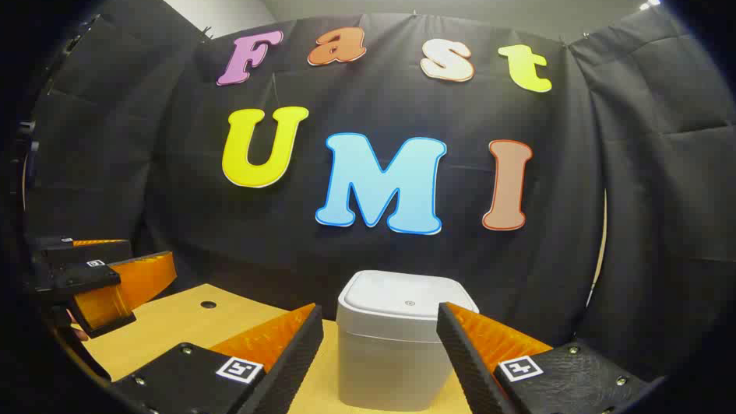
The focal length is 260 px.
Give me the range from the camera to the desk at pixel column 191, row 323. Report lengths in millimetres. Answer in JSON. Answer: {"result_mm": 485}
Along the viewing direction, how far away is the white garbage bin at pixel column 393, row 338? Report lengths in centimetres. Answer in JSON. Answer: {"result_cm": 28.0}
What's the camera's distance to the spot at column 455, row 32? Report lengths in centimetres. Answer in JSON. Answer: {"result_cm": 67.4}
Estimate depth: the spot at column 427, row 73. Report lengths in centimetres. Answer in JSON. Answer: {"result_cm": 66.9}
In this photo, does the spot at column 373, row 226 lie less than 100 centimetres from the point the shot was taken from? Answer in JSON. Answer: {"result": true}
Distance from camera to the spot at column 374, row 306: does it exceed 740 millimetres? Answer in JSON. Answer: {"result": false}
